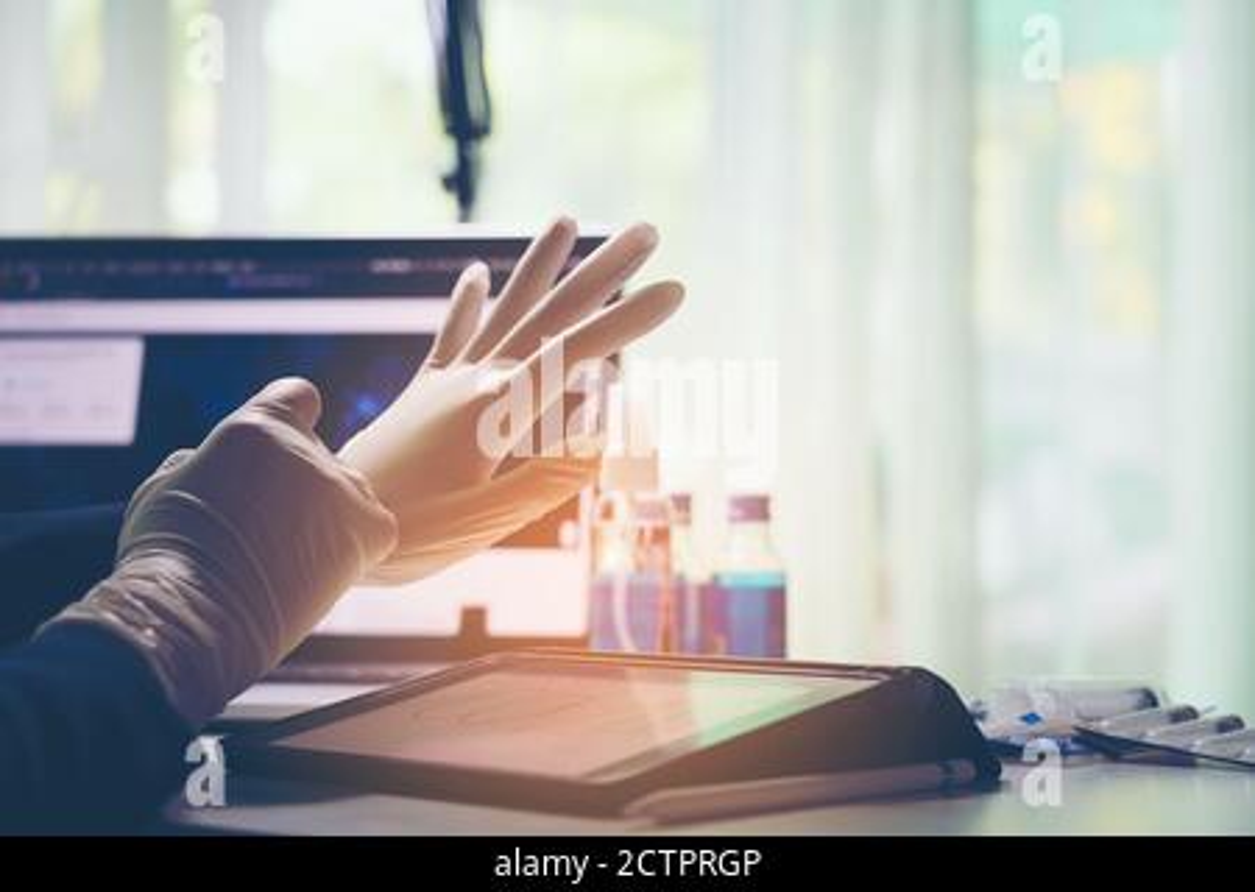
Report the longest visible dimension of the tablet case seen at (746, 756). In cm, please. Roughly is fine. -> 25 cm.
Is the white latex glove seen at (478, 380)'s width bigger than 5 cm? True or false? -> True.
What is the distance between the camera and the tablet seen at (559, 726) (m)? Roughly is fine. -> 0.76 m.
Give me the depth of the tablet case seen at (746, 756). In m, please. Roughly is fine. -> 0.72 m.
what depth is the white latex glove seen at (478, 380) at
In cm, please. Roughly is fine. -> 93 cm.
